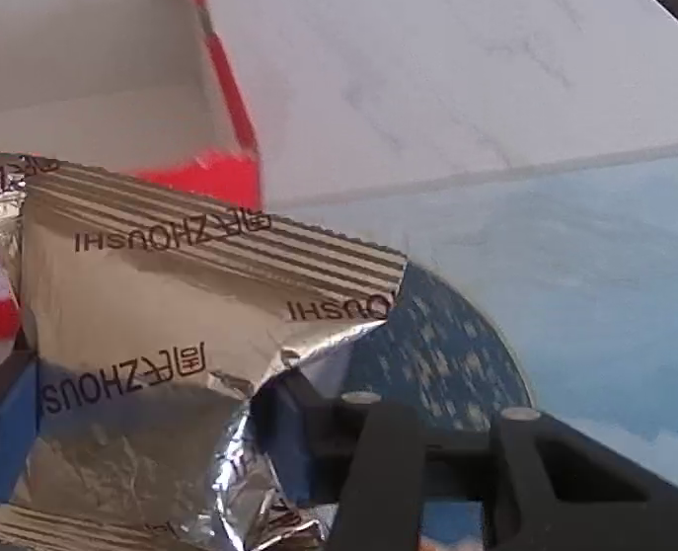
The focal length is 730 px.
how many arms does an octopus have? An octopus has eight arms.
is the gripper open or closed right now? It's partly open, with its jaws around the shiny wrapper.
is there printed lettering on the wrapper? Yes, dark lettering.
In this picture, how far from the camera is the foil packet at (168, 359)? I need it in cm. 11.2 centimetres
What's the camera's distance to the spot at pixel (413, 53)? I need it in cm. 52.3 centimetres
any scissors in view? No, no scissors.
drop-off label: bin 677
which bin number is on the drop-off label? The drop-off label says bin 677.
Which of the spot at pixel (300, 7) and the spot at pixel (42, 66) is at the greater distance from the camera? the spot at pixel (300, 7)
